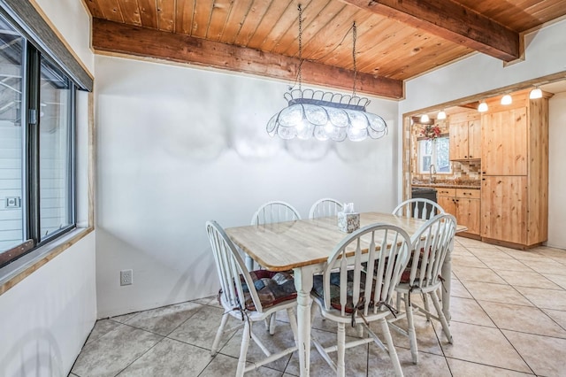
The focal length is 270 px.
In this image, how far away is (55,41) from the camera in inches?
53.0

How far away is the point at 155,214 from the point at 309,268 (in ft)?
5.11

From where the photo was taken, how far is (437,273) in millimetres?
1681

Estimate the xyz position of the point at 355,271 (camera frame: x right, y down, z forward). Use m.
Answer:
(0.35, 0.40, 1.29)

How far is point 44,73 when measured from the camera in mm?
1473

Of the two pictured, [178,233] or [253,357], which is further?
[178,233]

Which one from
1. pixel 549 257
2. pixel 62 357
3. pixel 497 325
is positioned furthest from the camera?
pixel 549 257

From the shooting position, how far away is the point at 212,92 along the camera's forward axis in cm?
246

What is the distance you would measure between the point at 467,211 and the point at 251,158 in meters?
3.91

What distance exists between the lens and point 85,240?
184cm

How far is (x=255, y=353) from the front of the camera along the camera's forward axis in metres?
1.68

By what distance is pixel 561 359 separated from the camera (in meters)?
1.59

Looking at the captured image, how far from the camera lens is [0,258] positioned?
101 centimetres

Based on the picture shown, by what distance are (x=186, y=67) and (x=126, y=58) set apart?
46cm

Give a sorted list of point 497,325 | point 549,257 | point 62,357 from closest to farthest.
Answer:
point 62,357
point 497,325
point 549,257

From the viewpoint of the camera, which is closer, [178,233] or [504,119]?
[178,233]

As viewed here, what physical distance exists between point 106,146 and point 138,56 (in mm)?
789

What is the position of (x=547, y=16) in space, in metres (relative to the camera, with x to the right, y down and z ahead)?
(2.07, -1.35, 2.08)

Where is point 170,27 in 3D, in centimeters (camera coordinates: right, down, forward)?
(-93, -133, 220)

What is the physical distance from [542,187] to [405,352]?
391 cm

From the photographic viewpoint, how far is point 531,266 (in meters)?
3.17

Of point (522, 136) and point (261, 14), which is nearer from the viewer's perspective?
point (261, 14)

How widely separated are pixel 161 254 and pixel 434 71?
3513mm
